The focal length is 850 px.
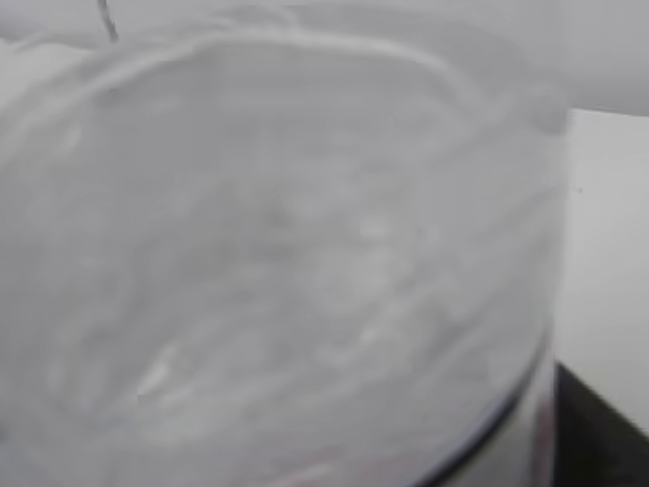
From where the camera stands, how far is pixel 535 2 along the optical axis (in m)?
0.336

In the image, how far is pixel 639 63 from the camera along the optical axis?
0.332 metres

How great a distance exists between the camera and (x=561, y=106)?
0.335m

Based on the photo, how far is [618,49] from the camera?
33.2cm

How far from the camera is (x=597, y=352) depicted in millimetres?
235

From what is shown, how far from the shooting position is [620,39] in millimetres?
329

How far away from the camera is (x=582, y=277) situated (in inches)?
10.24

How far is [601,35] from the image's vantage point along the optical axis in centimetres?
33.3

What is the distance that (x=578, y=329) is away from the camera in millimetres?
243
